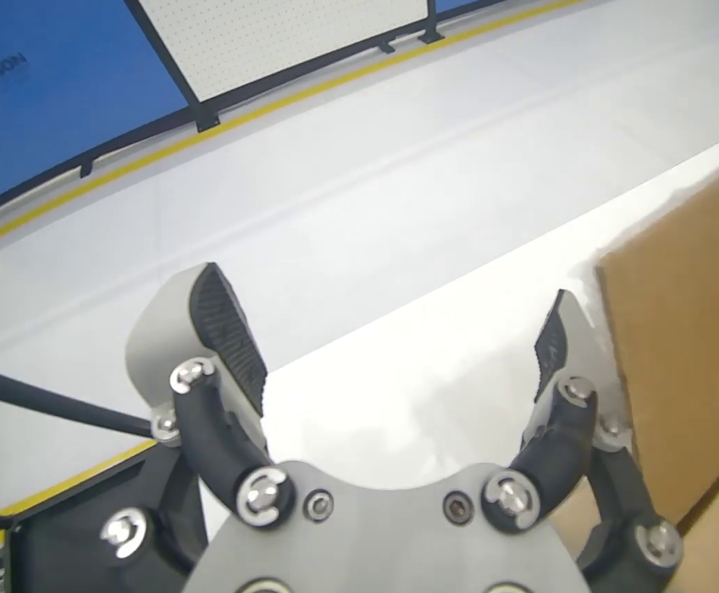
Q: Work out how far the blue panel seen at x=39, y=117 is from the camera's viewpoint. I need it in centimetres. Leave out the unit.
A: 160
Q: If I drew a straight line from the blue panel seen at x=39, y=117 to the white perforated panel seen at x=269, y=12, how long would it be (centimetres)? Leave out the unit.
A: 127
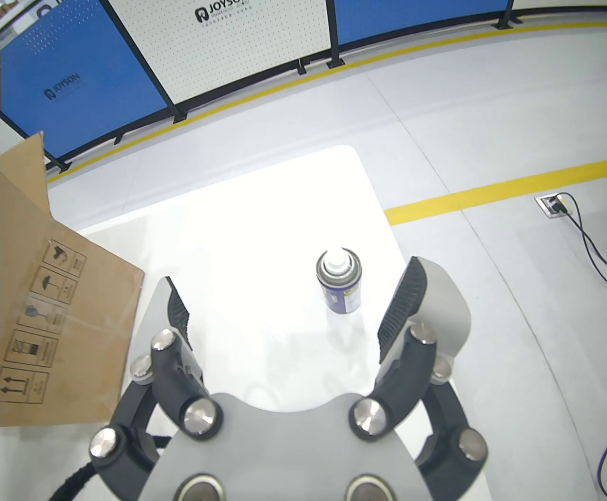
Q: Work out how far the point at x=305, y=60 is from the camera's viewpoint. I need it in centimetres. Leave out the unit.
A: 184
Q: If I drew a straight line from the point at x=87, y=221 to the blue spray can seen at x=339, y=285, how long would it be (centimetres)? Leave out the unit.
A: 215
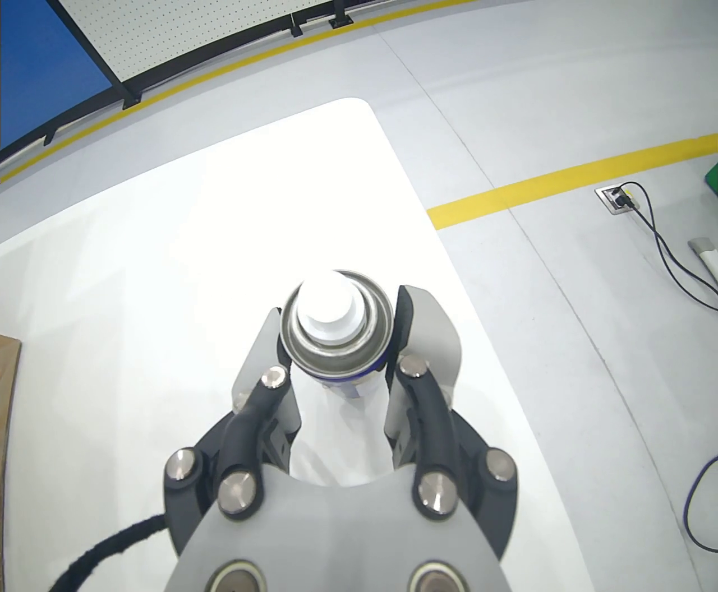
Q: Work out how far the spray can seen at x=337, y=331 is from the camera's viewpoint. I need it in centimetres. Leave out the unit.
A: 9
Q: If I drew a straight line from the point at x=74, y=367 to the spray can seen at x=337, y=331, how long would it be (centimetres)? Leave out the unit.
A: 28
